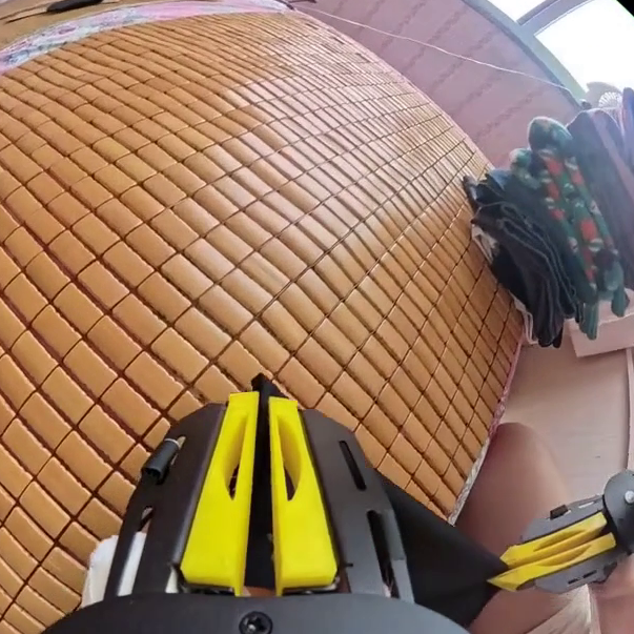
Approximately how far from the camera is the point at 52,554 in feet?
0.300

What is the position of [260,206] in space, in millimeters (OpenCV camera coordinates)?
(-47, -100, 257)

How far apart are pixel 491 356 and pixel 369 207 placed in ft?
0.770

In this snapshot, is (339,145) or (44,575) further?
(339,145)

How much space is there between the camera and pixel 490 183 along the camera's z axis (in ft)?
1.283

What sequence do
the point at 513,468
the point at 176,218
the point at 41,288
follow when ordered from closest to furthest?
the point at 41,288 < the point at 176,218 < the point at 513,468

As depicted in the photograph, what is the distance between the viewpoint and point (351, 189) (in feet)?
1.065

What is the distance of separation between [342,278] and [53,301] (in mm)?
230

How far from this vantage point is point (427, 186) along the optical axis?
1.358ft

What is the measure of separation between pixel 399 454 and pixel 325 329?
12.5 cm

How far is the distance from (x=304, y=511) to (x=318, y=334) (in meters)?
0.175

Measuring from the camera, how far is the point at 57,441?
125mm

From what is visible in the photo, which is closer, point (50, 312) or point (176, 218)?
point (50, 312)

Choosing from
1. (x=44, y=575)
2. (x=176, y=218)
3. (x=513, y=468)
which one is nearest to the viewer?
(x=44, y=575)

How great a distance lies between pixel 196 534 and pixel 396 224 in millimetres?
349

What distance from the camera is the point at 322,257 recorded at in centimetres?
26.7

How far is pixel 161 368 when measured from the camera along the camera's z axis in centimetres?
17.2

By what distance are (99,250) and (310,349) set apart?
0.580 feet

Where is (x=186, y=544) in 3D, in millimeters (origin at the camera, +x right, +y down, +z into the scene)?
(-29, 51, 49)

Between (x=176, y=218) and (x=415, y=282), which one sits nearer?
(x=176, y=218)

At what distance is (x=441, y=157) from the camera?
49.8cm

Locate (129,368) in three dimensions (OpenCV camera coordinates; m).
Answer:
(-0.119, 0.028, 0.163)

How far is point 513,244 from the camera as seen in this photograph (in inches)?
14.97
